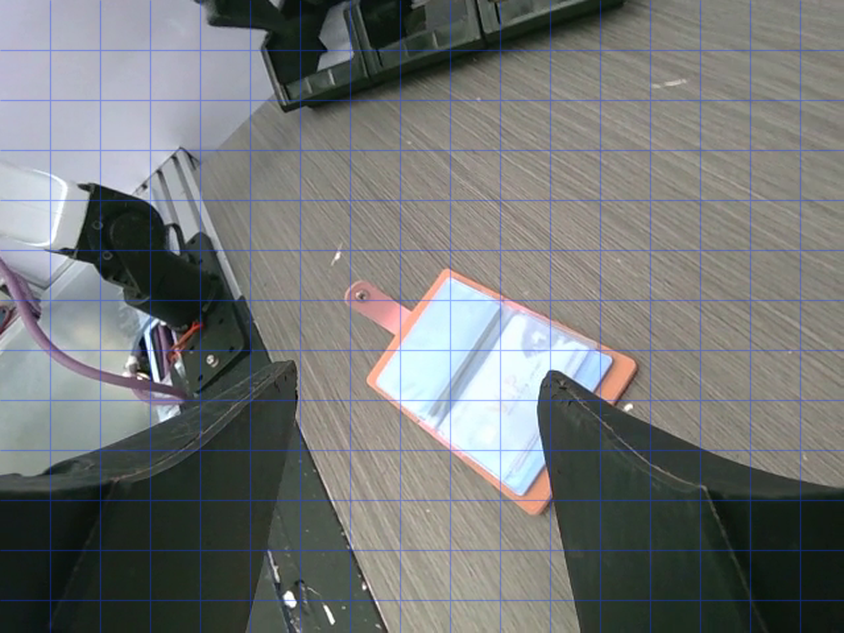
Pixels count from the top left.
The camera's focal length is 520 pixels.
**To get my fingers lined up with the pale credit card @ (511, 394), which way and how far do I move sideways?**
Right by 5.5 cm

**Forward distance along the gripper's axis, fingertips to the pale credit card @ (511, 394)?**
8.3 cm

